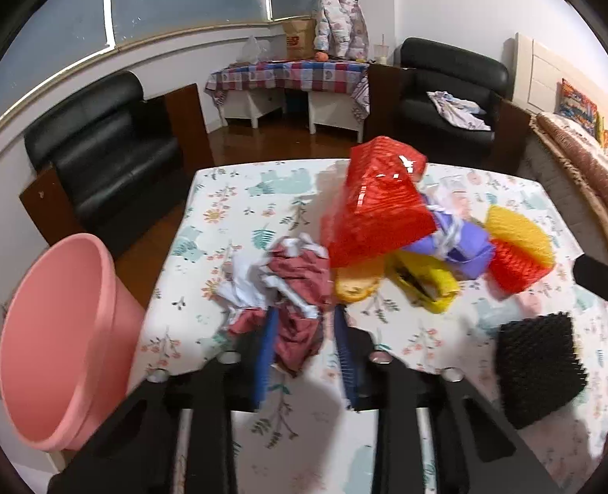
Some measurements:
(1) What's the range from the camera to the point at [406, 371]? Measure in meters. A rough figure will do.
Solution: I'd say 0.07 m.
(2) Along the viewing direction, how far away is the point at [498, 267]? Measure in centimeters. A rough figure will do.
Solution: Somewhere near 15 cm.
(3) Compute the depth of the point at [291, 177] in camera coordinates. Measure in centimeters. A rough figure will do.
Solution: Looks like 25 cm.
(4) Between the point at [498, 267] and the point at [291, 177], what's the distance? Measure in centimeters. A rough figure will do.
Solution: The distance is about 22 cm.
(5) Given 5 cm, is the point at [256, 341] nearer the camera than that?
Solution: No.
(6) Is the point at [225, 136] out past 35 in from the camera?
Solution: Yes.
